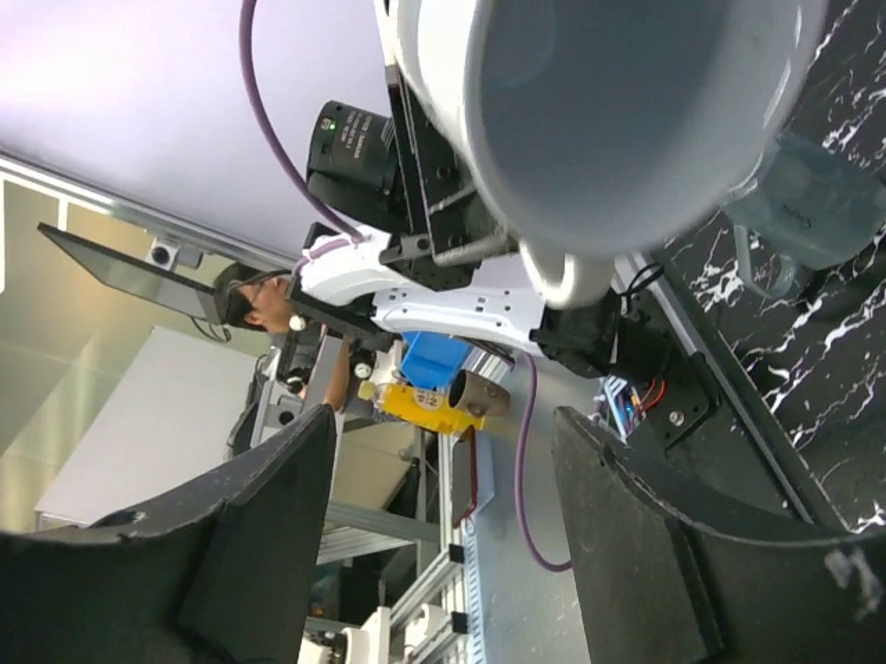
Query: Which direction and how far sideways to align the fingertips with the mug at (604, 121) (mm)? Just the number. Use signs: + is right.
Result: +47
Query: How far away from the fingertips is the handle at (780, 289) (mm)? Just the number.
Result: 415
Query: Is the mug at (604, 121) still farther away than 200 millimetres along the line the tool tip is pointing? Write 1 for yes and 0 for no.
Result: 0
